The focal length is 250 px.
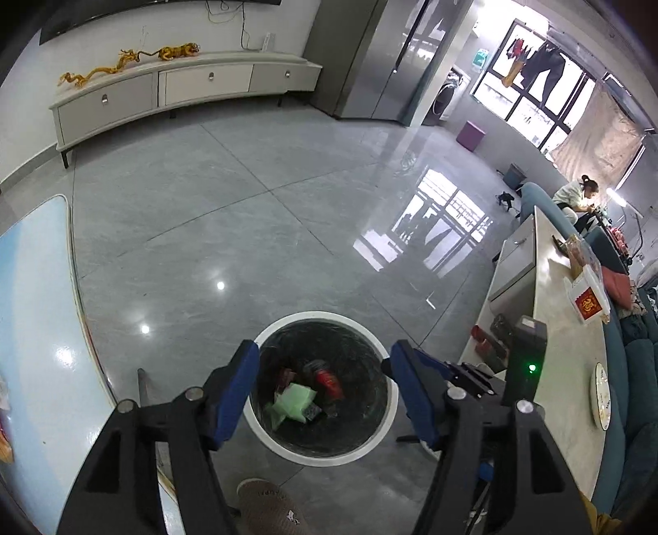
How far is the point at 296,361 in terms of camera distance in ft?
1.633

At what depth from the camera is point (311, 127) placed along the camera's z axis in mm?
1434

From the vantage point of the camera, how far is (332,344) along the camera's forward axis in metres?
0.449

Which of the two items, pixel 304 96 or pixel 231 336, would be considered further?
pixel 304 96

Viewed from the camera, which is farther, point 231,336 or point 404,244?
point 404,244

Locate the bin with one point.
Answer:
(263, 349)

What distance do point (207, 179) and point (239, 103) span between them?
996 millimetres

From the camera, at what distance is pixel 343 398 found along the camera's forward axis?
1.582 feet

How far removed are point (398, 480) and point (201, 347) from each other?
24.47 inches

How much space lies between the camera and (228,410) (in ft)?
0.247

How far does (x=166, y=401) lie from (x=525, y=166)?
3.982 meters

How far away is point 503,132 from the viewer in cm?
233.0

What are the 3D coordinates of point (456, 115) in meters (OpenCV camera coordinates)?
(1.853, -2.276, 2.678)

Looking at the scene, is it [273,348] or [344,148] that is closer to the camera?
[273,348]

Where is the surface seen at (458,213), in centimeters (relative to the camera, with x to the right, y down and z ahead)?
(82.1, -39.2, 137.0)

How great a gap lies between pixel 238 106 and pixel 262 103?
21.1cm

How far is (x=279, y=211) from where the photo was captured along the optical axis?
899 millimetres

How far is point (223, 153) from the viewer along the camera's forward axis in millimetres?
1024
